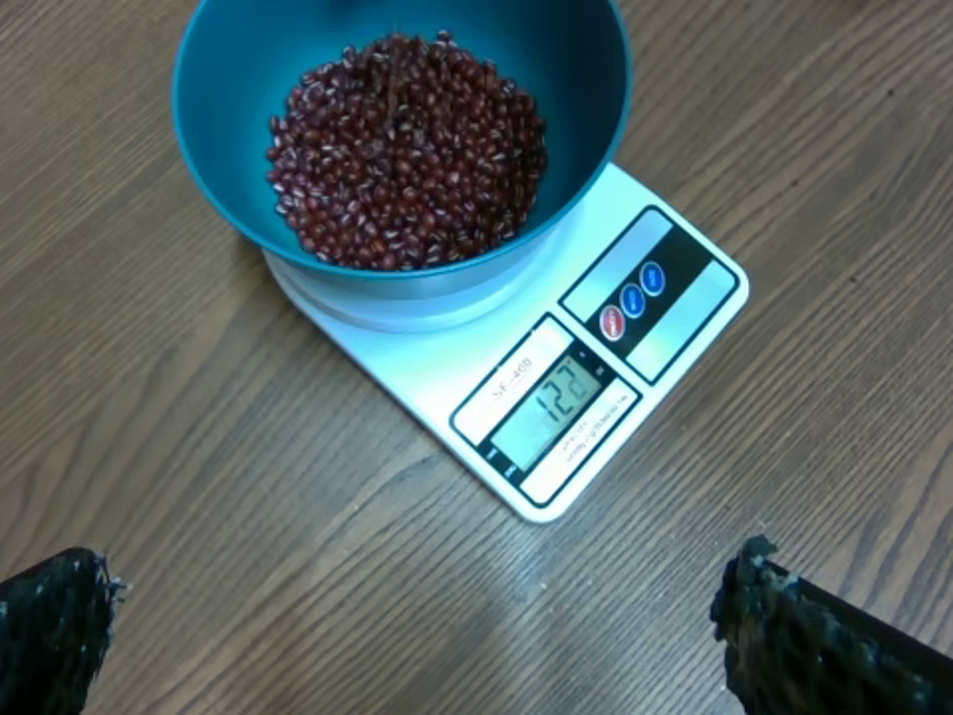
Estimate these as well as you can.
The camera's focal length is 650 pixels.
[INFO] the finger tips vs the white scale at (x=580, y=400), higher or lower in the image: lower
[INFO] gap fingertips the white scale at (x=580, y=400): 19.6 centimetres
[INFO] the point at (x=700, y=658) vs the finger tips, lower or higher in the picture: lower
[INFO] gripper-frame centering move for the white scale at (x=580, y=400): 6.8 centimetres to the right; 6.6 centimetres down
